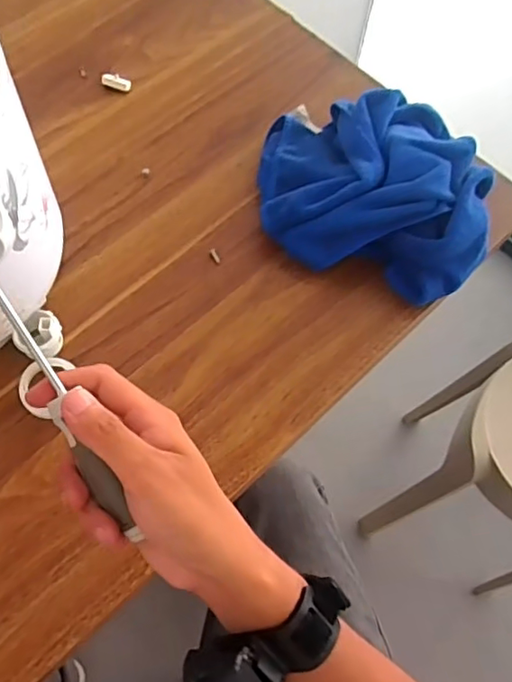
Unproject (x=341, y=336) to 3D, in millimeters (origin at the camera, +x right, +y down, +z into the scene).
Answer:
(68, -2, 467)

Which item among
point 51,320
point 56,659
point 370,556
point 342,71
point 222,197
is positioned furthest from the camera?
point 370,556

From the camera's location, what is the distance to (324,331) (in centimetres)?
46.6

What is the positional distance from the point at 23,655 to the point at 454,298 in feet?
4.097

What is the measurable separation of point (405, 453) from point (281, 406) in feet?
2.863

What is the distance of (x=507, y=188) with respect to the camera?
0.560m

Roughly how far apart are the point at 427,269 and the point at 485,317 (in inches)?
37.86

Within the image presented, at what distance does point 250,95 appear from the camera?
0.577 m

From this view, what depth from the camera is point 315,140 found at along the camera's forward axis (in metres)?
0.531

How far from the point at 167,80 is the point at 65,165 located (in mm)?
143

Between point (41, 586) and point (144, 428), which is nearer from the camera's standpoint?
point (144, 428)

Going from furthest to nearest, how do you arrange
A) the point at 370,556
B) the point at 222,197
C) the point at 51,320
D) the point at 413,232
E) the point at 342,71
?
the point at 370,556, the point at 342,71, the point at 222,197, the point at 413,232, the point at 51,320

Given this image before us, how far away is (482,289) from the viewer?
1358 mm

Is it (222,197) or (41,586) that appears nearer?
(41,586)

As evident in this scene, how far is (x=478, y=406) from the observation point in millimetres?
755

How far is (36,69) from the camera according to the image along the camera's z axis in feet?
1.858

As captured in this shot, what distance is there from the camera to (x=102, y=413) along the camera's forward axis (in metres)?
0.277

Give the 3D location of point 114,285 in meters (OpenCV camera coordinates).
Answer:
(-0.116, -0.044, 0.470)

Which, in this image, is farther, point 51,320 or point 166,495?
point 51,320

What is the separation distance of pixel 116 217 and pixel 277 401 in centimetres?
21.4

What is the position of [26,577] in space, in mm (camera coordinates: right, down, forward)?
(-154, 158, 361)

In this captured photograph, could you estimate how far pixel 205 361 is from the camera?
1.455 feet

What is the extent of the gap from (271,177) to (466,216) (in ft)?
0.536
